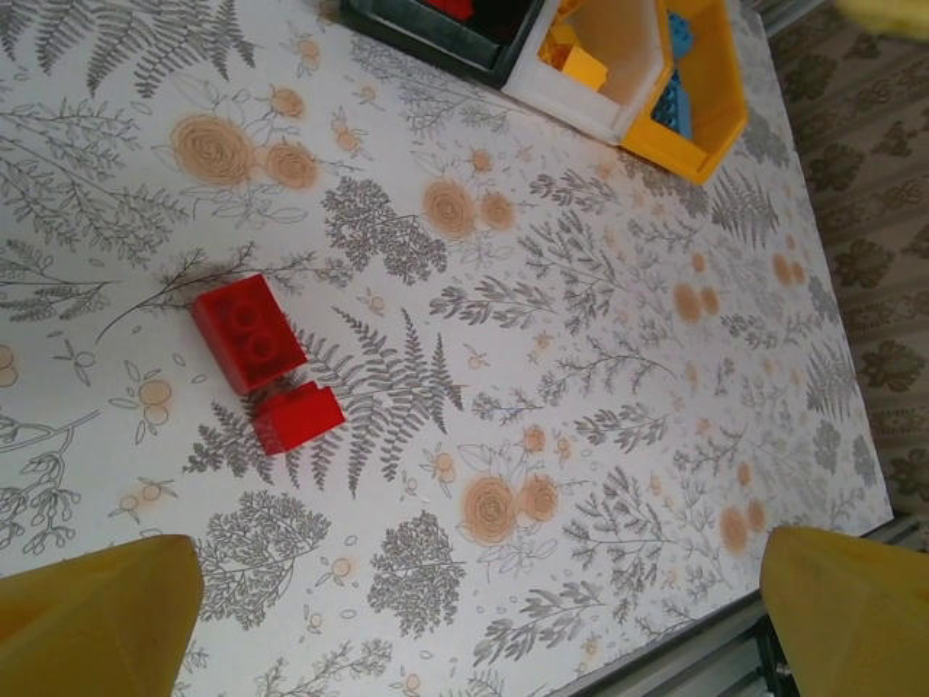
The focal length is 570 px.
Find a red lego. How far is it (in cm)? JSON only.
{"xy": [243, 325], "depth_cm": 25.8}
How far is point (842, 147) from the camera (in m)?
0.773
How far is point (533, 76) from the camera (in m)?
0.397
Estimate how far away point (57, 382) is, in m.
0.231
